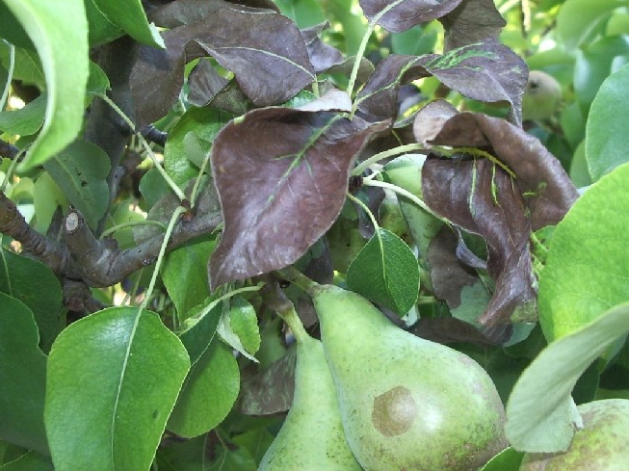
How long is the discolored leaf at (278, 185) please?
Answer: approx. 7.1 cm
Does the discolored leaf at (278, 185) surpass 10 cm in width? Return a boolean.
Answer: false
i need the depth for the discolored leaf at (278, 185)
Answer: approx. 41.8 cm
